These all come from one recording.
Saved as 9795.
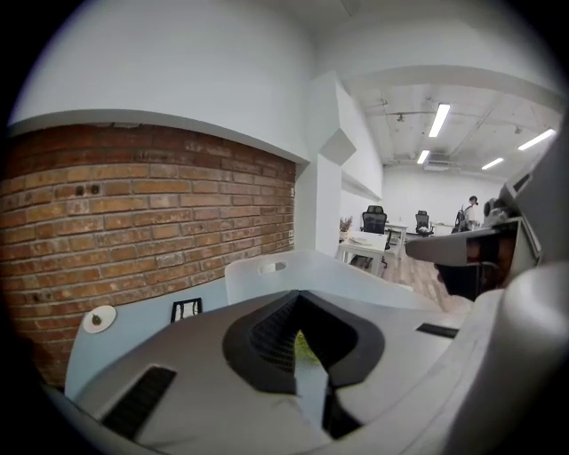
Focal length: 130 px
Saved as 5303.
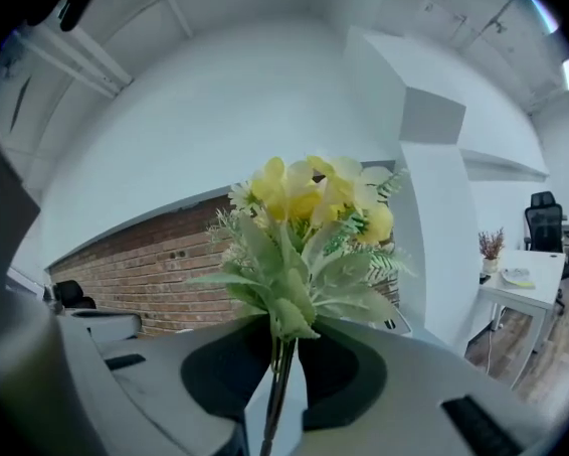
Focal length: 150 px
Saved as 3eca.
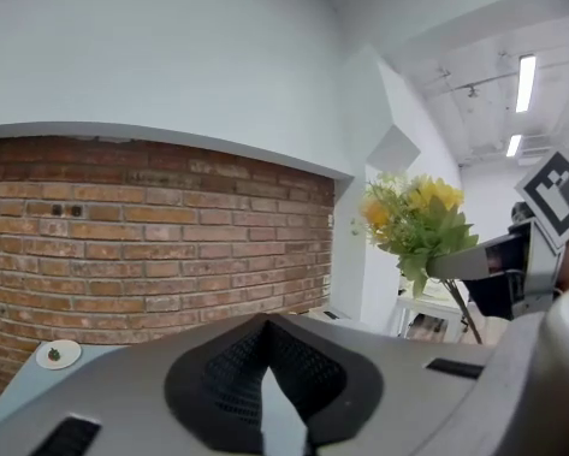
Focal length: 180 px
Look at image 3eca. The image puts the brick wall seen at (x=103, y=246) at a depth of 38 cm.
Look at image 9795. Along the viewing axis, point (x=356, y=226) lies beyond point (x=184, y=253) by 186 cm.
